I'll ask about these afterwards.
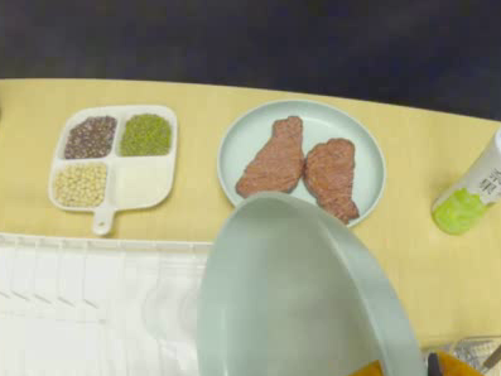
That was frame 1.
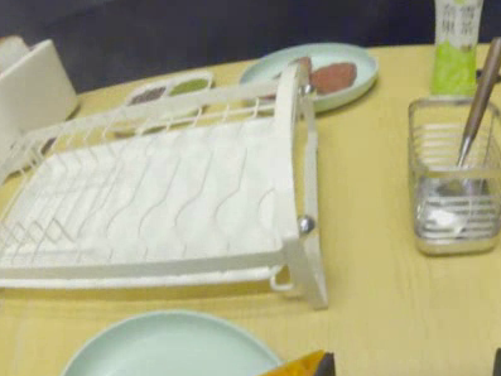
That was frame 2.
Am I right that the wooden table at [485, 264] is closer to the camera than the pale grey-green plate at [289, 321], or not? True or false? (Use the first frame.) false
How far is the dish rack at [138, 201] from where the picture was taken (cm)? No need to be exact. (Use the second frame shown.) 43 cm
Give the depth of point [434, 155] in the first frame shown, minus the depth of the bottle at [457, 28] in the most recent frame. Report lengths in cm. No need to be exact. 17 cm
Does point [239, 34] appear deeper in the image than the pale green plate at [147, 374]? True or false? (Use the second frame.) true
